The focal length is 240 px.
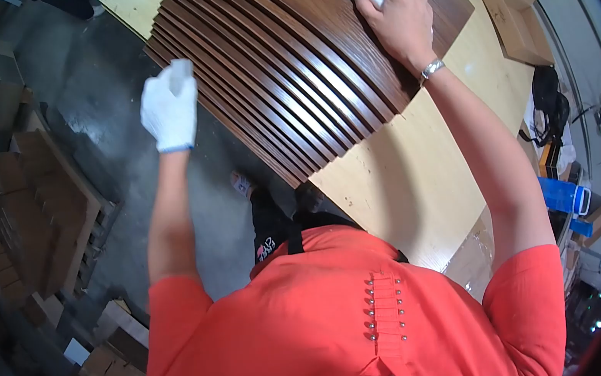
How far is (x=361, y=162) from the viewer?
0.444m

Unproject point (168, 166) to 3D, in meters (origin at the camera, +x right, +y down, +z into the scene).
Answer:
(-0.195, -0.029, 0.309)

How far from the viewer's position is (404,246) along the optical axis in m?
0.488

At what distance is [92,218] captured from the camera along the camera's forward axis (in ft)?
3.452

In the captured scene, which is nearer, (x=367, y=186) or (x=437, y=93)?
(x=437, y=93)

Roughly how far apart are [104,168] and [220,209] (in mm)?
839

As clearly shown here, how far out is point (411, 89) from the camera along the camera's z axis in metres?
0.272

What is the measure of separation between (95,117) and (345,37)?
1.692 m

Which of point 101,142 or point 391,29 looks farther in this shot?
point 101,142

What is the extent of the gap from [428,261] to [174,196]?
0.565m

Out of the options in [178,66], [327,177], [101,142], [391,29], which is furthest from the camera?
[101,142]

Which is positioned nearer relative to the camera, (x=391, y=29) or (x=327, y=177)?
(x=391, y=29)

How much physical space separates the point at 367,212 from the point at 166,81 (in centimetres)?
43.6

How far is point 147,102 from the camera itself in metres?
0.292

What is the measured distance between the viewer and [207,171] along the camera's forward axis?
1.219m

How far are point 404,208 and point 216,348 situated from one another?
43.4 cm

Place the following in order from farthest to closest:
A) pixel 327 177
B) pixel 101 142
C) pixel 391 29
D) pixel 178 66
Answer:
pixel 101 142 > pixel 327 177 > pixel 178 66 > pixel 391 29

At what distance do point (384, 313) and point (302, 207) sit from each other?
111.8 cm

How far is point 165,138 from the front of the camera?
0.304 meters

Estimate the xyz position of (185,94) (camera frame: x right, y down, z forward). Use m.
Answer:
(-0.177, -0.143, 0.313)

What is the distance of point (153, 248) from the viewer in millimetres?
289

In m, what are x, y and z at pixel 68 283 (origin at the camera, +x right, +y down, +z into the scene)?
(-1.736, 0.815, 1.032)

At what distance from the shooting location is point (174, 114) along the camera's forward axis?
0.303 metres
